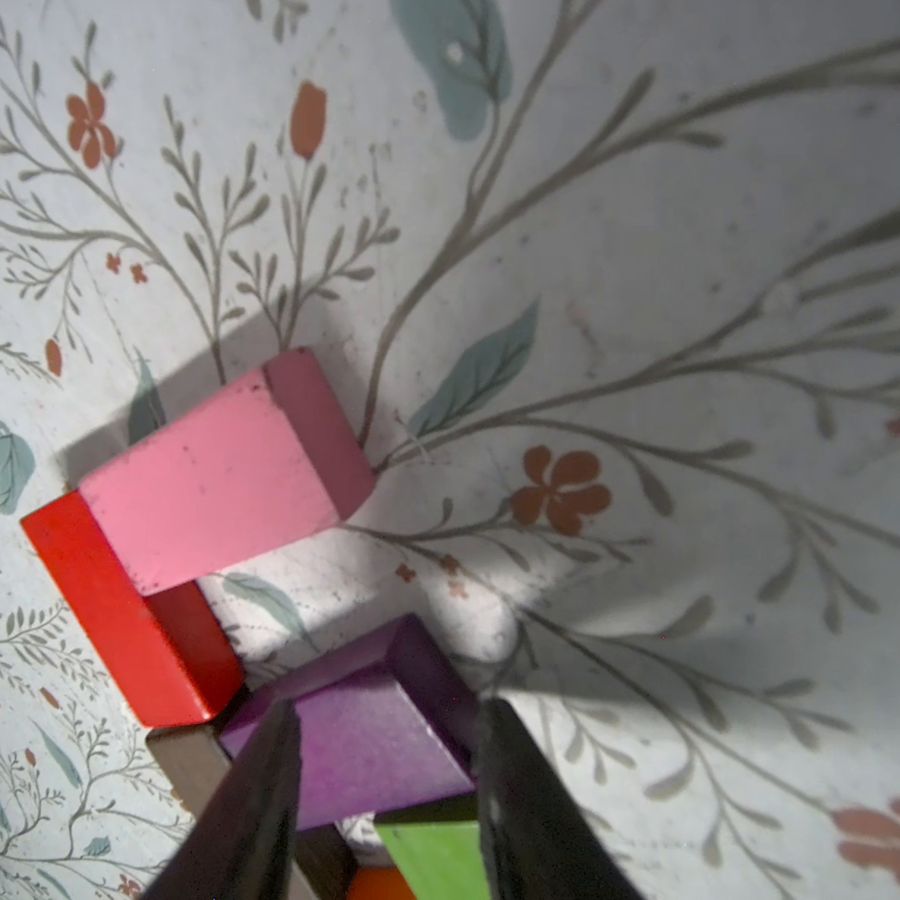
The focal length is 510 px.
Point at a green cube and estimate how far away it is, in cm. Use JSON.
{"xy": [429, 835], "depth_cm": 10.4}
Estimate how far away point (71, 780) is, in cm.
20.1
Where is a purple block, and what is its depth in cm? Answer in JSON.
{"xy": [384, 702], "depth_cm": 9.8}
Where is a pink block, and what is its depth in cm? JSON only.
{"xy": [253, 474], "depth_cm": 9.0}
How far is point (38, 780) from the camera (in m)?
0.216
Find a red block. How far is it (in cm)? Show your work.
Location: (162, 645)
Edge pixels: (71, 493), (208, 719)
Size in the image = √((208 − 71)² + (719 − 493)²) = 264 px
True size ≈ 5.9 cm
Depth = focal length × true size / size in the image = 510 × 5.9 / 264 = 11.4 cm
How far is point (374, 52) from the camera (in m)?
0.075
